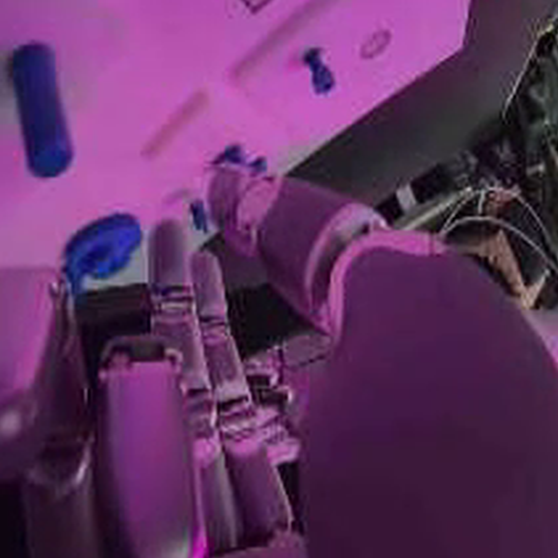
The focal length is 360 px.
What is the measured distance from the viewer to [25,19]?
0.323 feet

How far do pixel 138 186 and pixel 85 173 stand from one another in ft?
0.156

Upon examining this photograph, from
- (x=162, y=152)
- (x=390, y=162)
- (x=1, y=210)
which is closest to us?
(x=1, y=210)

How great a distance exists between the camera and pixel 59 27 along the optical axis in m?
0.110

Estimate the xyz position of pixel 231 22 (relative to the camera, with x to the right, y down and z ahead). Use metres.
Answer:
(-0.024, -0.099, 0.158)

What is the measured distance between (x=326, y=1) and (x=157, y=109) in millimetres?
100

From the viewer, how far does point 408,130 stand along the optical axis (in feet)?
1.372

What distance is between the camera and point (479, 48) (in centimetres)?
29.9

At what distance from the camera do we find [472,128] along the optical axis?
21.29 inches

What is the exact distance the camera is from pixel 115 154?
0.194 meters

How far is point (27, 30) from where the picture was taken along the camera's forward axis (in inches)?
4.03

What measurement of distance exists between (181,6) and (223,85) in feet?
0.194

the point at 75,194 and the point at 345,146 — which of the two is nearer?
the point at 75,194

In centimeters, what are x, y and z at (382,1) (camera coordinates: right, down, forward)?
(5.8, -13.3, 18.4)

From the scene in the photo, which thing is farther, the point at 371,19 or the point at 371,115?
the point at 371,115

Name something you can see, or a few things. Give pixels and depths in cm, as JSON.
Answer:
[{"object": "blue cylinder", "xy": [43, 107], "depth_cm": 10.1}]

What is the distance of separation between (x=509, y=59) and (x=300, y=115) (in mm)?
300

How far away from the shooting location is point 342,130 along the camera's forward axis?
1.088 feet
